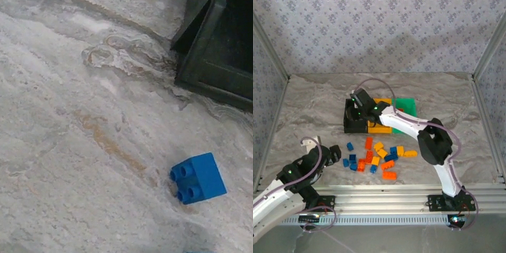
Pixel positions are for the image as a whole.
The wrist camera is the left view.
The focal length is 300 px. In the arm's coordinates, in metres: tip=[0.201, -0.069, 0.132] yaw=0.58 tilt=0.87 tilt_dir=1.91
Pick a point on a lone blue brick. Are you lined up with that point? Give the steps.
Lone blue brick: pixel (197, 178)
Going straight down, the gripper lands at: (61, 251)
Gap right in the picture: about 0.089 m
Gap up in the picture: about 0.049 m
Picture right, in the arm's axes = (cos(yaw), sin(yaw)) = (cos(0.58), sin(0.58)) = (0.836, 0.548)
Picture up, in the arm's axes = (-sin(yaw), cos(yaw)) = (-0.548, 0.836)
Move = gap right * picture right + gap up * picture up = 0.089 * (0.836, 0.548) + 0.049 * (-0.548, 0.836) = (0.048, 0.090) m
Goal = tip + move = (0.201, -0.069) + (0.048, 0.090) = (0.249, 0.021) m
Distance to move = sqrt(0.048^2 + 0.090^2) = 0.102 m
Lined up (within 0.02 m)? 0.102 >= 0.02, so no
